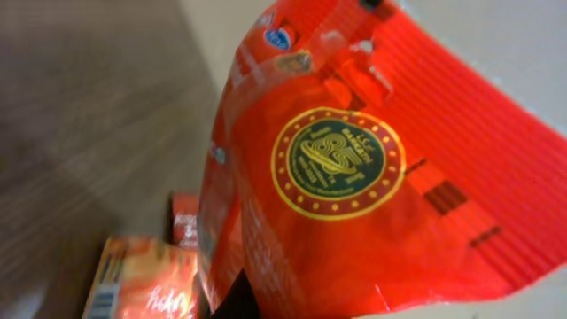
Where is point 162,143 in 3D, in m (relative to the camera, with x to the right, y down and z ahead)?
(-0.091, -0.012, 0.221)

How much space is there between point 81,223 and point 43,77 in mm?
79

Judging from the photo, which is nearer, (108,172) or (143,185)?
(108,172)

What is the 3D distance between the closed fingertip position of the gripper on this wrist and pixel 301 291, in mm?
37

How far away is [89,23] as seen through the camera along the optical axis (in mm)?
180

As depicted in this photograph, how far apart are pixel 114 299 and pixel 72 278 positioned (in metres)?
0.03

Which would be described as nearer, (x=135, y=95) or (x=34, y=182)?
(x=34, y=182)

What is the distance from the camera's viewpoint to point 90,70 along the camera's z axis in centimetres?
17.4

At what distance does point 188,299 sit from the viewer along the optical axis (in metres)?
0.17

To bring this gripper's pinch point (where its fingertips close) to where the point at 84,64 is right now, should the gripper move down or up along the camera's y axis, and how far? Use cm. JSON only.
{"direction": "up", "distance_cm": 9.2}

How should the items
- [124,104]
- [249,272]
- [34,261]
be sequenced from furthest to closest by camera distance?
1. [124,104]
2. [34,261]
3. [249,272]

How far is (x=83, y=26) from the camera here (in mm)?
175

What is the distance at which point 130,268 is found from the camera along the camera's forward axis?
0.481 ft

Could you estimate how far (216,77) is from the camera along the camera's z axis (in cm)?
32.3

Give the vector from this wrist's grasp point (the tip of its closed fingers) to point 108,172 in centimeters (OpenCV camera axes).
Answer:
(-10.4, -2.7, 7.7)

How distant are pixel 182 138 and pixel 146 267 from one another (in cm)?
12.1

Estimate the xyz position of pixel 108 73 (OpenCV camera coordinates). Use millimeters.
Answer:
(-112, -56, 186)

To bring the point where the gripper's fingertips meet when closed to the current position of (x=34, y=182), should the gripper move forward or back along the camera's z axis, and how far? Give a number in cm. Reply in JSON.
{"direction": "forward", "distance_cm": 3.9}

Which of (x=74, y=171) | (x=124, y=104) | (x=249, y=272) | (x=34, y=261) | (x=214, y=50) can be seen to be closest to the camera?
(x=249, y=272)

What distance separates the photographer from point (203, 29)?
31.3cm

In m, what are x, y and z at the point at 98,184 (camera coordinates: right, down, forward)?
(-0.105, 0.015, 0.164)

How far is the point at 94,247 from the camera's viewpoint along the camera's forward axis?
0.15 meters

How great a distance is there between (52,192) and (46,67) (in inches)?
2.60

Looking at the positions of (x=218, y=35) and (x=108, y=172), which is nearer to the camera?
(x=108, y=172)

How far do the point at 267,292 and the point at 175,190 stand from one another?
0.18 m

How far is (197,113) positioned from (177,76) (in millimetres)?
37

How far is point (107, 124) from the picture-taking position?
178 millimetres
